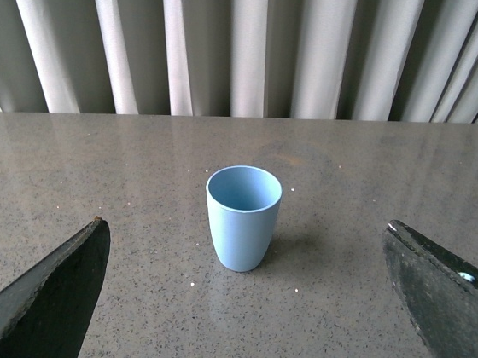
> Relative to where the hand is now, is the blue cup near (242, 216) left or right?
Relative to the end effector, the blue cup near (242, 216) falls on the right.
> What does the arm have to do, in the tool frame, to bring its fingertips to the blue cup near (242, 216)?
Measured from the fingertips in the tool frame, the blue cup near (242, 216) lies 2.0 centimeters right, 13.9 centimeters down and 17.3 centimeters forward.
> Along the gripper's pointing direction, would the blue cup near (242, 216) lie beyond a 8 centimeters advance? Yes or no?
Yes
